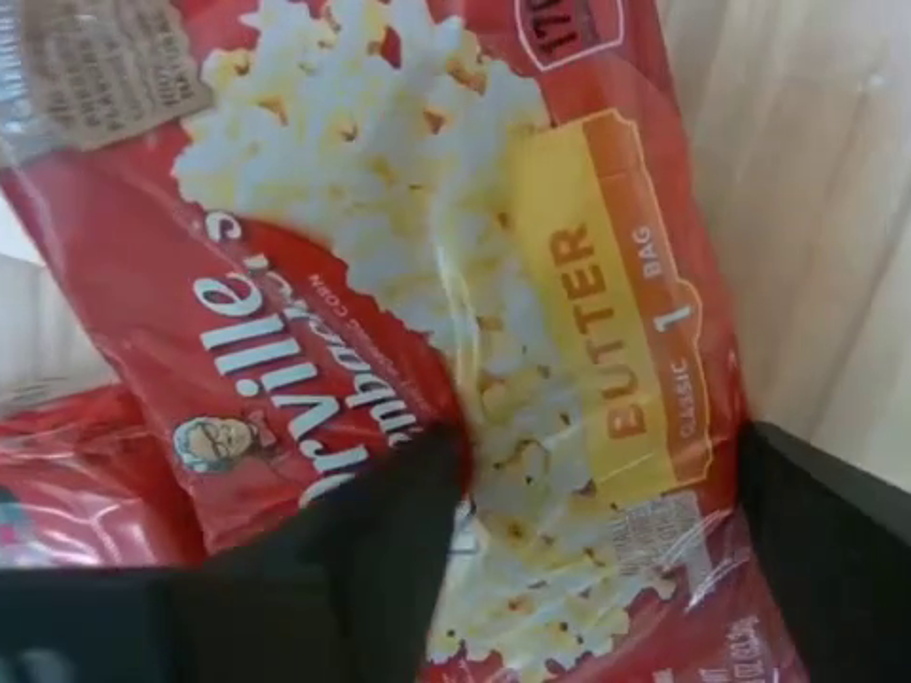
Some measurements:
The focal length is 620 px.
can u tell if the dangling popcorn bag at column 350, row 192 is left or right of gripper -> left
